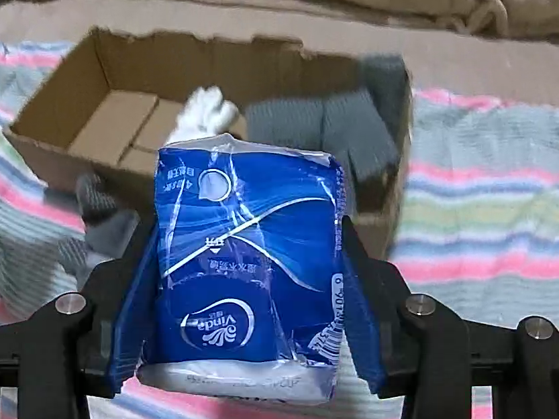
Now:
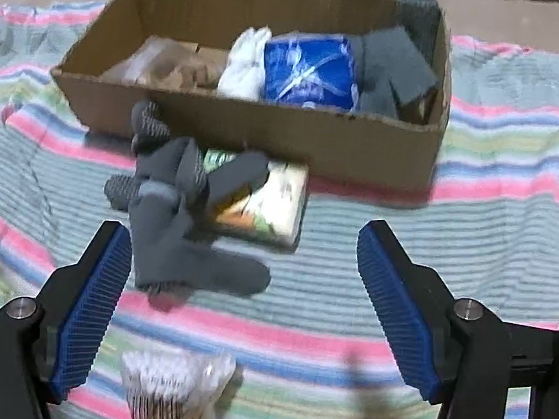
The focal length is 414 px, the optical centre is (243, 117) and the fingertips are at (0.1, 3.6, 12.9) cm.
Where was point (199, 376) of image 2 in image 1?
out of view
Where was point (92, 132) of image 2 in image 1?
[51, 189]
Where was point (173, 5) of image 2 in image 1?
[133, 56]
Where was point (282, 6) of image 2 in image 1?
[242, 63]
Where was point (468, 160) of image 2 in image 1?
[429, 236]
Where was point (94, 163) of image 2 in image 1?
[50, 222]
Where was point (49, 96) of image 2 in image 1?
[10, 150]
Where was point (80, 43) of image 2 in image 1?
[33, 102]
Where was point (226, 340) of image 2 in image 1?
[171, 405]
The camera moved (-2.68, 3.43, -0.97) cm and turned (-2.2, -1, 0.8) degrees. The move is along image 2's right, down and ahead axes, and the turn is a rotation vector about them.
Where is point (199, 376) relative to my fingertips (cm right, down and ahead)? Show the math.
Match in image 1: out of view, so can't triangulate
Depth by eye ≈ 17.8 cm
Right of the camera ≈ -2.2 cm
Down from the camera ≈ 13.1 cm
From the fingertips = (right, down, depth) - fingertips = (-2.2, 13.1, 17.8) - (0.1, 3.6, 12.9) = (-2.3, 9.5, 4.9) cm
Would the fingertips close on that exact spot? no
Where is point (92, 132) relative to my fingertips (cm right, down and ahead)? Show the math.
Match in image 1: (51, 189)
Lens distortion: too large to triangulate
Depth by eye ≈ 31.8 cm
Right of the camera ≈ -12.2 cm
Down from the camera ≈ 1.2 cm
From the fingertips = (right, down, depth) - fingertips = (-12.2, 1.2, 31.8) - (0.1, 3.6, 12.9) = (-12.3, -2.4, 18.9) cm
Would the fingertips close on that exact spot? no
